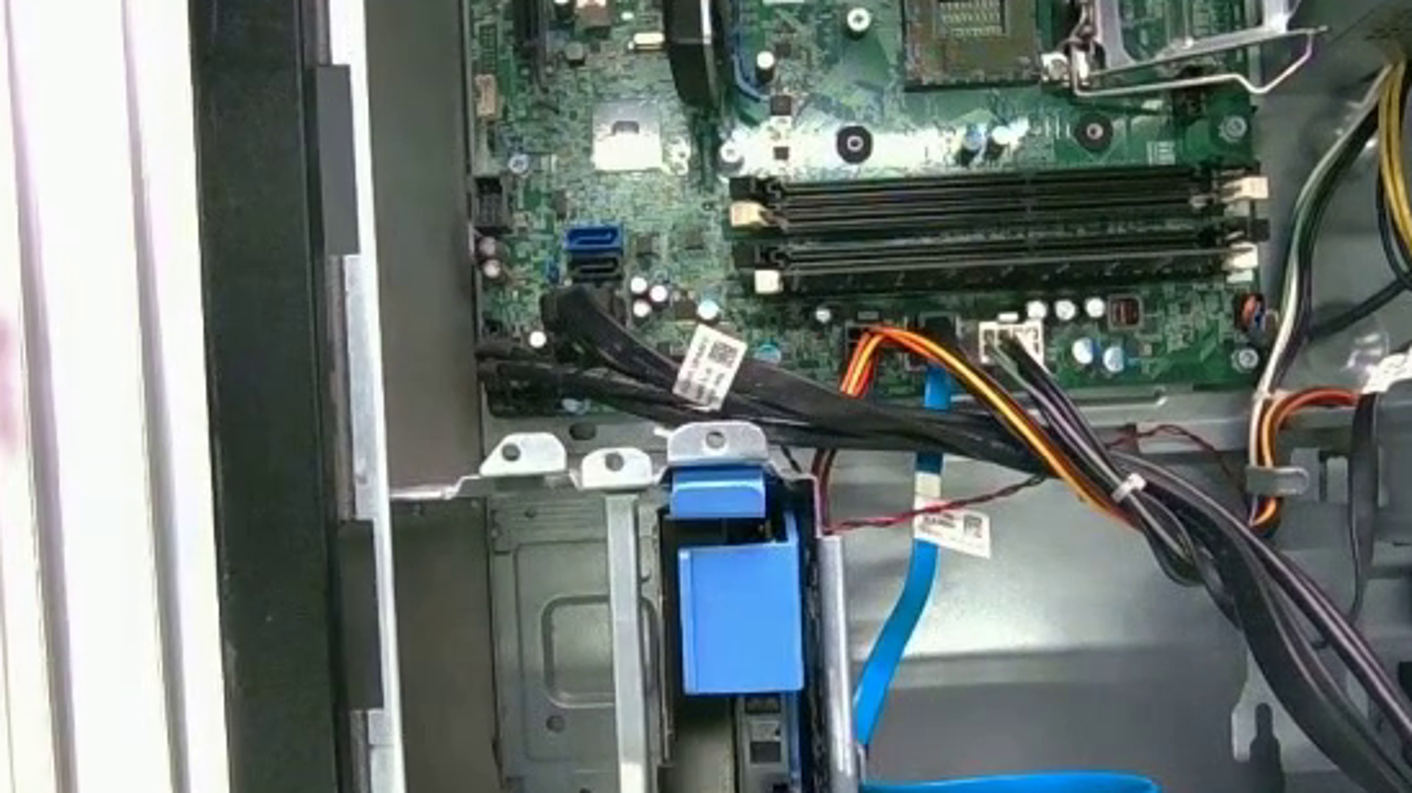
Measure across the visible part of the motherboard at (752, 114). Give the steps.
Real span ≈ 24.5 cm
Opposite edges: (470, 114), (1250, 114)
Span in the image = 1250 - 470 = 780 px
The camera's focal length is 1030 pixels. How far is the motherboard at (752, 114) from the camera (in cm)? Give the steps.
Depth = focal length * real span / span in the image = 1030 * 24.5 / 780 = 32.4 cm
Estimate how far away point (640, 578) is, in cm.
18.6
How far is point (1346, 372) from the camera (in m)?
0.32
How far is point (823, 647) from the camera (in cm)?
19.1
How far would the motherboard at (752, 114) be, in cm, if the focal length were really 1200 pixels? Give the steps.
Depth = focal length * real span / span in the image = 1200 * 24.5 / 780 = 37.7 cm
